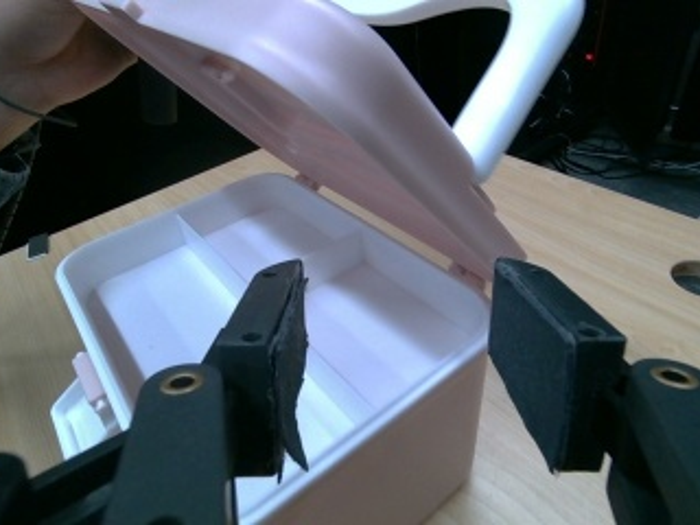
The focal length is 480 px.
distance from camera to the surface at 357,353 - 9.3 inches
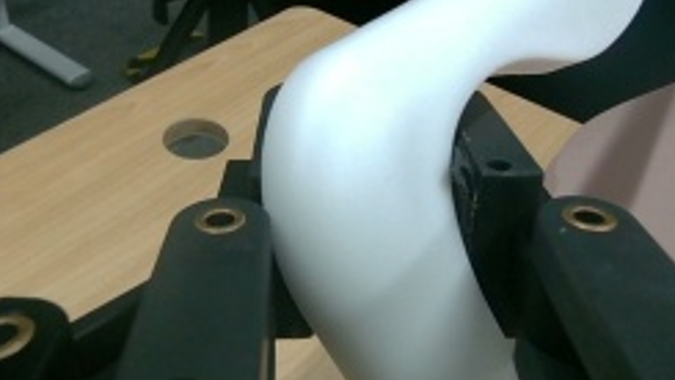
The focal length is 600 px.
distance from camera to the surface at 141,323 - 2.4 inches
